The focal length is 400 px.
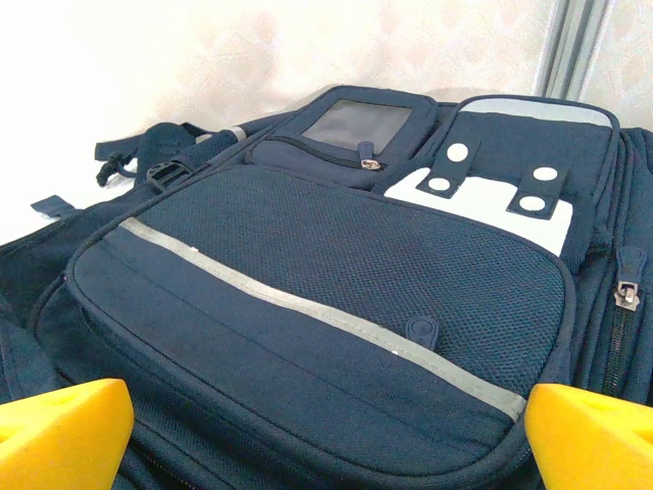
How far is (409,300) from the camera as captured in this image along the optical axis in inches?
7.11

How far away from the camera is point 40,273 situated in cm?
21.3

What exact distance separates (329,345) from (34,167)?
1.540ft

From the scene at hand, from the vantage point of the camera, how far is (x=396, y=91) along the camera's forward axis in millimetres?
401

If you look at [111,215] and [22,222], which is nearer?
[111,215]

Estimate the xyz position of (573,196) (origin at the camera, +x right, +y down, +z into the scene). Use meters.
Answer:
(0.154, -0.032, 0.247)

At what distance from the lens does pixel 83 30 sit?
39.8cm

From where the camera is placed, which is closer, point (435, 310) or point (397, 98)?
point (435, 310)

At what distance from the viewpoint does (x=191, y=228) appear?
0.778 ft

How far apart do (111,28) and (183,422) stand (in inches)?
16.31

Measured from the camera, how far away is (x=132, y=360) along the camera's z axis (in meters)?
0.16

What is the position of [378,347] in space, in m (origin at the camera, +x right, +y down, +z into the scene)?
(0.020, 0.038, 0.154)

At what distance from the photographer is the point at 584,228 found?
0.720 ft

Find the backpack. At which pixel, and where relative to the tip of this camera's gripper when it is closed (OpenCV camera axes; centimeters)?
(306, 296), offset (-1.0, -1.4, 9.3)

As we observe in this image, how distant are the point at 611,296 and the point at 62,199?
44.4cm

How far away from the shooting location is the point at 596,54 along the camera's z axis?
402mm

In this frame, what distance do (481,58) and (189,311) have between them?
0.42 m

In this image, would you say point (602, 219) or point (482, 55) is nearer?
point (602, 219)
